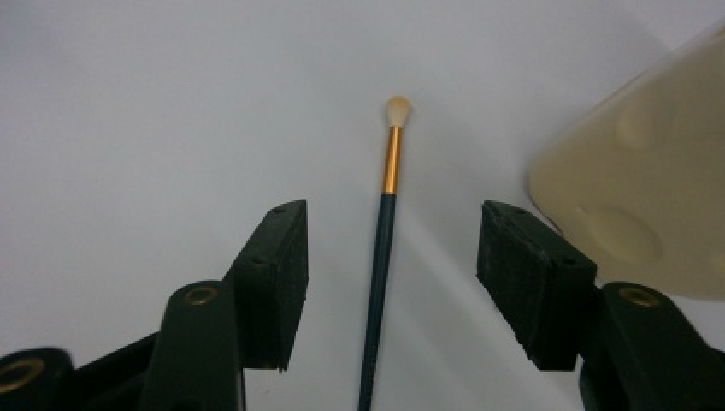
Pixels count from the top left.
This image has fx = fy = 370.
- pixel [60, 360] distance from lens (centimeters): 5.7
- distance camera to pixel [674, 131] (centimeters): 10.0
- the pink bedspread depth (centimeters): No pink bedspread in view.
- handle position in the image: [382, 257]
